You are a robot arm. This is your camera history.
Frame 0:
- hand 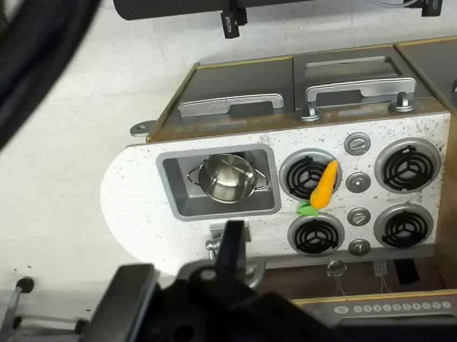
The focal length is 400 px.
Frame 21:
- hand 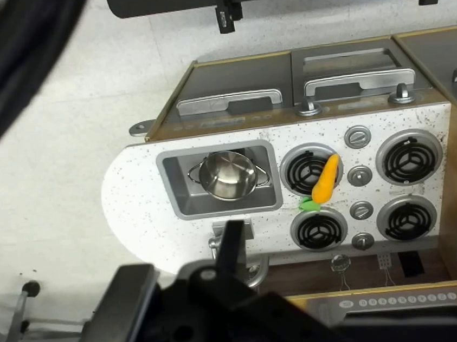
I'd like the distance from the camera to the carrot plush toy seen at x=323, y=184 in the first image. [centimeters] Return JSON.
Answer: {"value_cm": 85.1}
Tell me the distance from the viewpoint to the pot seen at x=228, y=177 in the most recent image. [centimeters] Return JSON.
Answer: {"value_cm": 88.9}
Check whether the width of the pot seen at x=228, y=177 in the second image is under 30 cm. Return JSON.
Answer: {"value": true}
